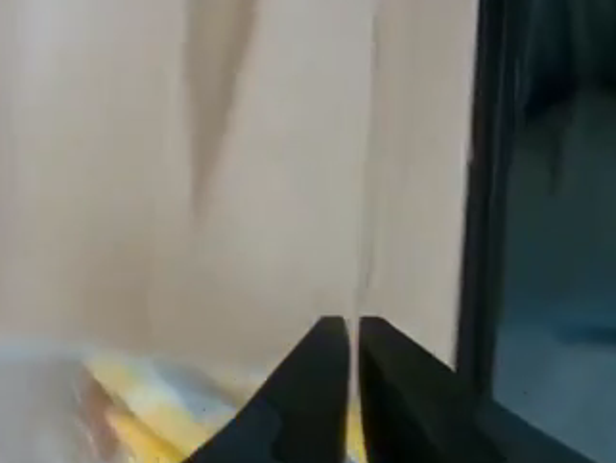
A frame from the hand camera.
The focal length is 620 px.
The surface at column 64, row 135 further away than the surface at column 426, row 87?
no
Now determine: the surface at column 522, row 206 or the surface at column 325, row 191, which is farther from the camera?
the surface at column 522, row 206
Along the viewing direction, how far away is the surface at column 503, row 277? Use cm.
29.5 centimeters
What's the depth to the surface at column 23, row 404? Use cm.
22.8 centimeters
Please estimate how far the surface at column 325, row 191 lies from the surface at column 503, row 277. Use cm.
9.9 centimeters
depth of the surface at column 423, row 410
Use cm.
7.1 centimeters
